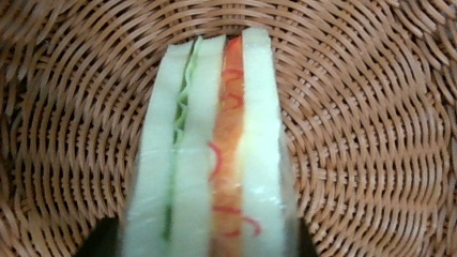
- how far left right up down to get on the sandwich at (x=207, y=192)
- The in-plane displacement between the gripper axis and the sandwich at (x=207, y=192) amounts to 0.2 cm right and 2.6 cm up.
